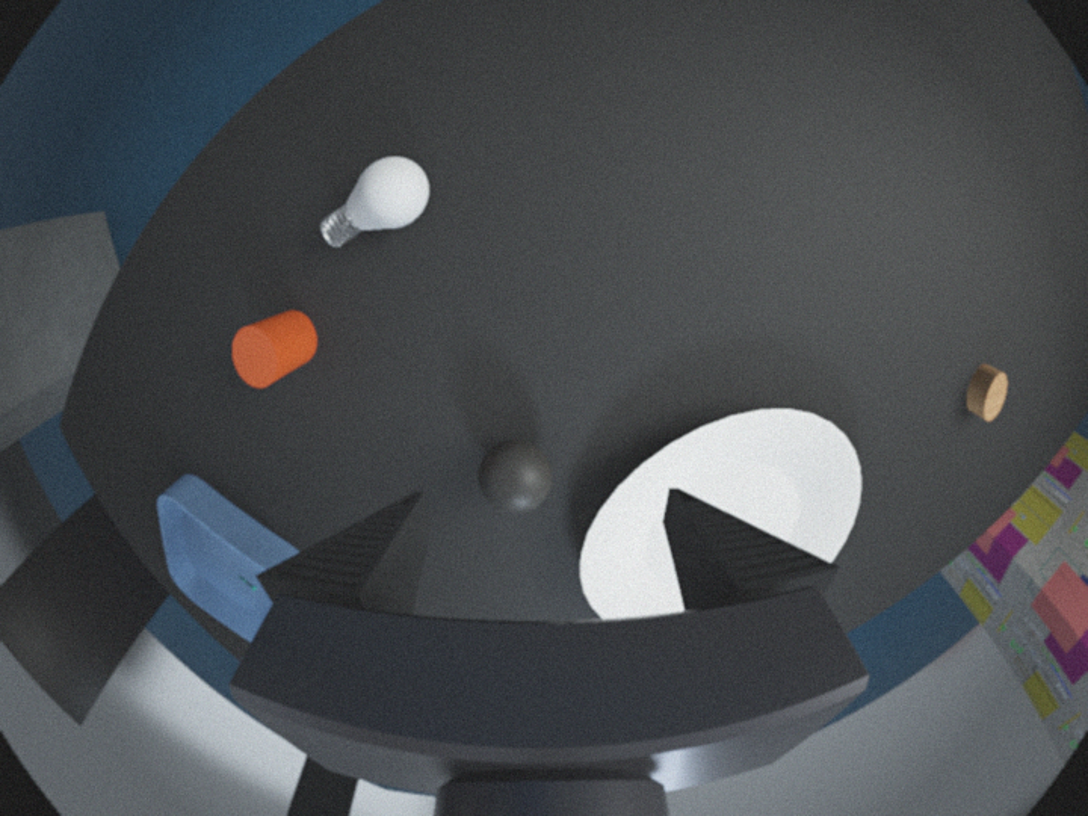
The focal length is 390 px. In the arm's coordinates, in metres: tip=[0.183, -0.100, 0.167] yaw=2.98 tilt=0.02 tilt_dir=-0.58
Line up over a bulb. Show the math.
Bulb: pixel (380, 200)
Where the gripper would land: (548, 414)
Offset right in the image ≈ -0.068 m
Offset up in the image ≈ 0.115 m
Image right, in the arm's axes = (cos(yaw), sin(yaw)) = (cos(2.98), sin(2.98)) = (-0.987, 0.161)
Image up, in the arm's axes = (-sin(yaw), cos(yaw)) = (-0.161, -0.987)
Move = offset right × image right + offset up × image up = -0.068 × (-0.987, 0.161) + 0.115 × (-0.161, -0.987) = (0.049, -0.124) m
Goal = tip + move = (0.183, -0.100) + (0.049, -0.124) = (0.232, -0.224) m
Length of the move = √(0.049² + (-0.124)²) = 0.133 m
Lined up before the move (within 0.02 m)? 0.133 ≥ 0.02, so no
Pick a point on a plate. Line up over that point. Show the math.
Plate: pixel (738, 475)
Where the gripper would land: (548, 414)
Offset right in the image ≈ 0.120 m
Offset up in the image ≈ -0.041 m
Image right, in the arm's axes = (cos(yaw), sin(yaw)) = (cos(2.98), sin(2.98)) = (-0.987, 0.161)
Image up, in the arm's axes = (-sin(yaw), cos(yaw)) = (-0.161, -0.987)
Move = offset right × image right + offset up × image up = 0.120 × (-0.987, 0.161) + (-0.041) × (-0.161, -0.987) = (-0.112, 0.060) m
Goal = tip + move = (0.183, -0.100) + (-0.112, 0.060) = (0.071, -0.040) m
Length of the move = √((-0.112)² + 0.060²) = 0.127 m
Lined up before the move (within 0.02 m)? 0.127 ≥ 0.02, so no
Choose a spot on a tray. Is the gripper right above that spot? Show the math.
Tray: pixel (212, 559)
Where the gripper would land: (548, 414)
Offset right in the image ≈ -0.353 m
Offset up in the image ≈ -0.165 m
Image right, in the arm's axes = (cos(yaw), sin(yaw)) = (cos(2.98), sin(2.98)) = (-0.987, 0.161)
Image up, in the arm's axes = (-sin(yaw), cos(yaw)) = (-0.161, -0.987)
Move = offset right × image right + offset up × image up = -0.353 × (-0.987, 0.161) + (-0.165) × (-0.161, -0.987) = (0.375, 0.106) m
Goal = tip + move = (0.183, -0.100) + (0.375, 0.106) = (0.558, 0.006) m
Length of the move = √(0.375² + 0.106²) = 0.390 m
Lined up (within 0.02 m)? 0.390 ≥ 0.02, so no
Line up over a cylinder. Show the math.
Cylinder: pixel (274, 348)
Where the gripper would land: (548, 414)
Offset right in the image ≈ -0.133 m
Offset up in the image ≈ 0.055 m
Image right, in the arm's axes = (cos(yaw), sin(yaw)) = (cos(2.98), sin(2.98)) = (-0.987, 0.161)
Image up, in the arm's axes = (-sin(yaw), cos(yaw)) = (-0.161, -0.987)
Move = offset right × image right + offset up × image up = -0.133 × (-0.987, 0.161) + 0.055 × (-0.161, -0.987) = (0.122, -0.076) m
Goal = tip + move = (0.183, -0.100) + (0.122, -0.076) = (0.305, -0.176) m
Length of the move = √(0.122² + (-0.076)²) = 0.144 m
Lined up before the move (within 0.02 m)? 0.144 ≥ 0.02, so no
